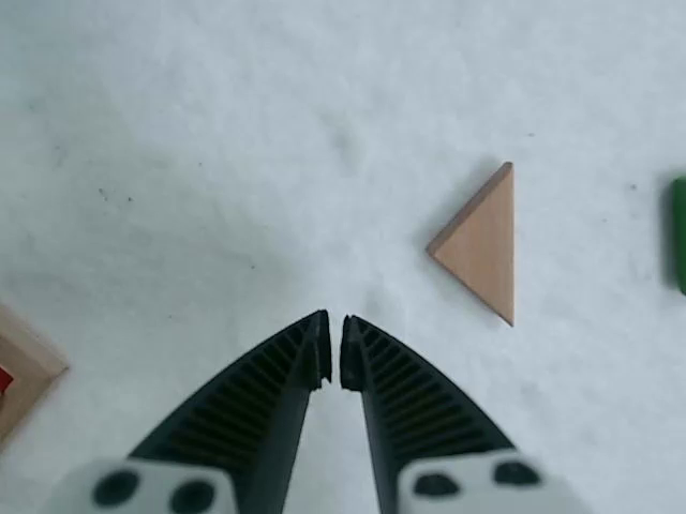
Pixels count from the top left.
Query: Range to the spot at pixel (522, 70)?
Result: It's roughly 13.3 cm from the lens.
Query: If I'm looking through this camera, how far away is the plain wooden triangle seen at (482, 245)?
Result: The depth is 13.9 cm.
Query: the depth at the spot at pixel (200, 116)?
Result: Roughly 14.1 cm.
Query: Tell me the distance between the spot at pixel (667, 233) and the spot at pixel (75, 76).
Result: I'd say 17.8 cm.
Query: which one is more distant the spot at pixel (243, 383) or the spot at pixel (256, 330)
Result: The spot at pixel (256, 330) lies farther out.
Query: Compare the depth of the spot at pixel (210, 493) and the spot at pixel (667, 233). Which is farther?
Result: That would be the spot at pixel (667, 233).
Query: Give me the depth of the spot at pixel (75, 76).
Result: Roughly 14.0 cm from the viewpoint.
